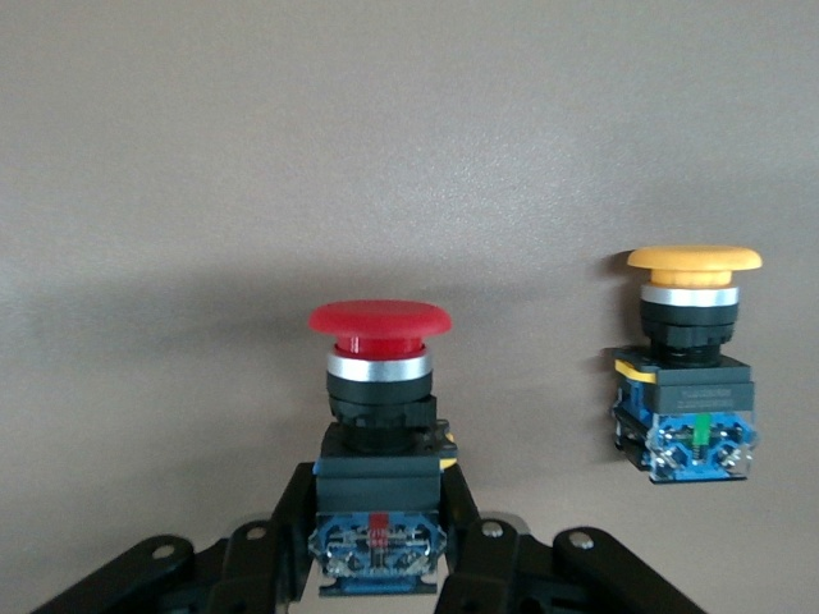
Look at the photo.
will need to grip the yellow-capped button at x=678, y=265, how wide is it
Answer:
1.3 centimetres
If you stretched a string from the yellow-capped button at x=678, y=265 straight to the red-capped button at x=371, y=329, how long would it be?
Answer:
9.8 centimetres
distance camera the red-capped button at x=371, y=329
Answer:
13.7 centimetres
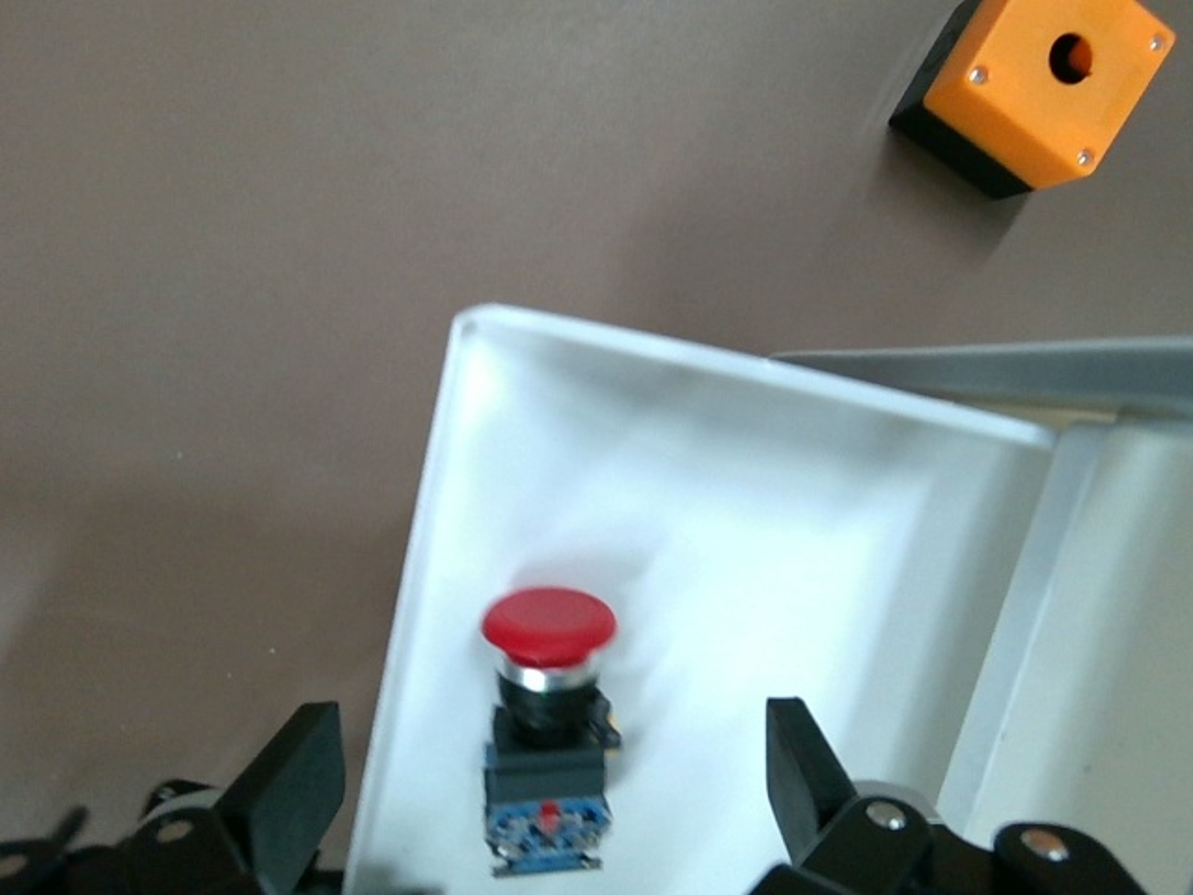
distance camera the red-capped button
Answer:
20.7 centimetres
